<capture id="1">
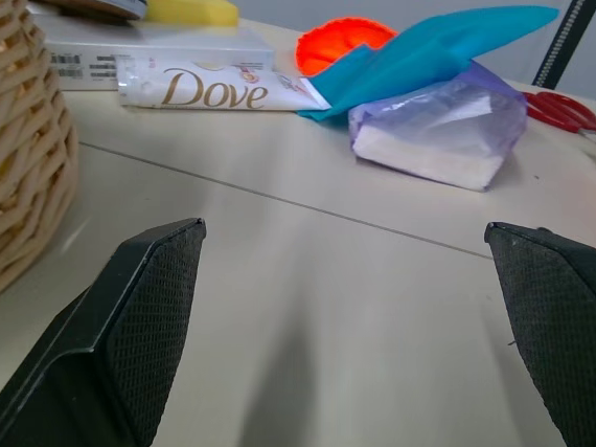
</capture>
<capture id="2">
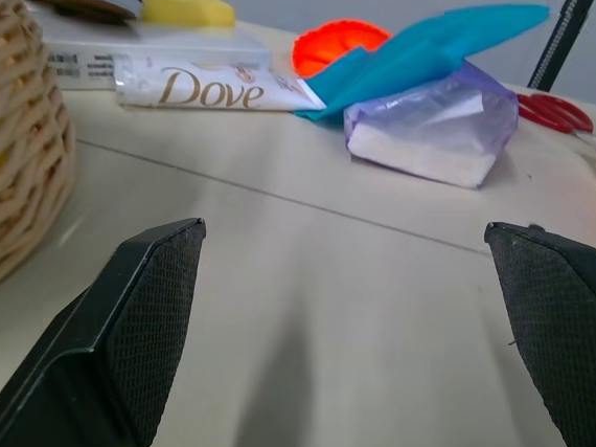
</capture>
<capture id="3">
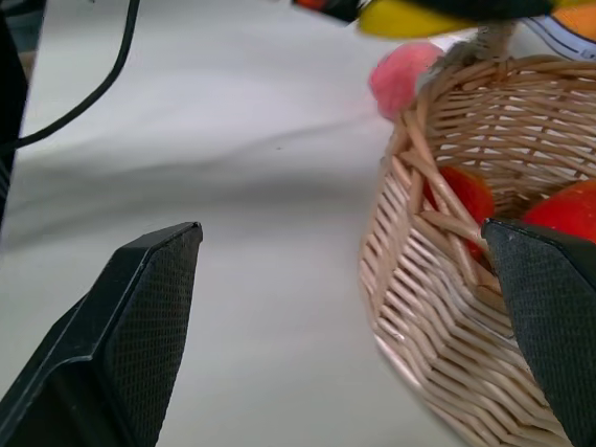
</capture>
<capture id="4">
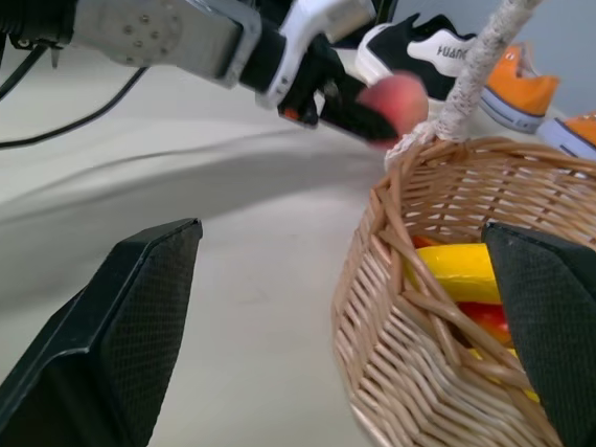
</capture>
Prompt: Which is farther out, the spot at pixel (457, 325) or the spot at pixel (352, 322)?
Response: the spot at pixel (352, 322)

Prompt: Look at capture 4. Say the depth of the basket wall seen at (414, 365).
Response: 0.164 m

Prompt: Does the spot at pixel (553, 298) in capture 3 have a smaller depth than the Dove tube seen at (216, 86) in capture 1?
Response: yes

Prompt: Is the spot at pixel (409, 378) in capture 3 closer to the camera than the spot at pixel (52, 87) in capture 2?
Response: no

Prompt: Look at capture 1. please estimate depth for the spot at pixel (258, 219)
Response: 0.207 m

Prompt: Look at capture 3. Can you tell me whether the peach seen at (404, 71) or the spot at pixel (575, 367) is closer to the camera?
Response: the spot at pixel (575, 367)

